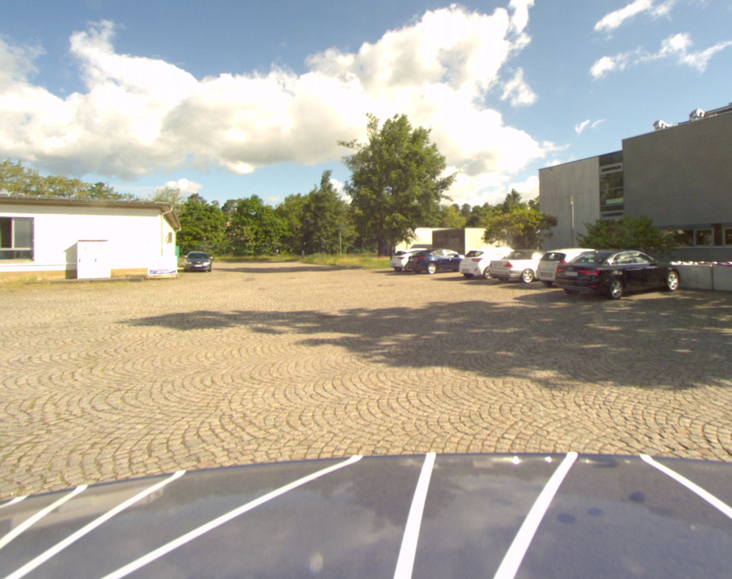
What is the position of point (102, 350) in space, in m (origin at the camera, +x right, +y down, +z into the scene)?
(-4.72, 1.05, 8.76)

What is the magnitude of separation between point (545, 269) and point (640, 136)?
56.2 feet

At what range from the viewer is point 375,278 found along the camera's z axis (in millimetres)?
22987

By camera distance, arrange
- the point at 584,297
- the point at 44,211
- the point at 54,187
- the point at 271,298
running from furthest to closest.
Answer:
1. the point at 54,187
2. the point at 44,211
3. the point at 271,298
4. the point at 584,297

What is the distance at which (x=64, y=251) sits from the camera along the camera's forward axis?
2430cm

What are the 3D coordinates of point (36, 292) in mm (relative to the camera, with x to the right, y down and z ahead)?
(-12937, -31, 19357)

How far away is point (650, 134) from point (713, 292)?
54.7ft

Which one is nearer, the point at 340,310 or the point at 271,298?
the point at 340,310

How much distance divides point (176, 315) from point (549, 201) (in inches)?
1140

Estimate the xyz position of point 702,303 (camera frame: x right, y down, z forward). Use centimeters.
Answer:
(943, 44, 1043)

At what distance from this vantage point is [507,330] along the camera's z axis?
880cm

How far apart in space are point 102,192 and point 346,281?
6162 centimetres

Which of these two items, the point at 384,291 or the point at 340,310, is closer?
the point at 340,310

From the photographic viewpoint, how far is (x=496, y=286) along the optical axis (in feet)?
54.5

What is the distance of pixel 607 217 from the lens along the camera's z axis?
89.1 feet

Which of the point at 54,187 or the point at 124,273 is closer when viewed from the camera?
the point at 124,273

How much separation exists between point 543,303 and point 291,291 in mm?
10646

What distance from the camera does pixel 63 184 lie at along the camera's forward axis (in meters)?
65.3

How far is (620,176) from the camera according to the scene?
91.7 ft

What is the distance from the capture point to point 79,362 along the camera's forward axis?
7.88 metres

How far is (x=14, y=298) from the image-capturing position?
17.6 meters

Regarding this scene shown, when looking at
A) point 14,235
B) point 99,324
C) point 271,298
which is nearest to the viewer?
point 99,324

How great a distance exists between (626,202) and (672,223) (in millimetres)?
3518
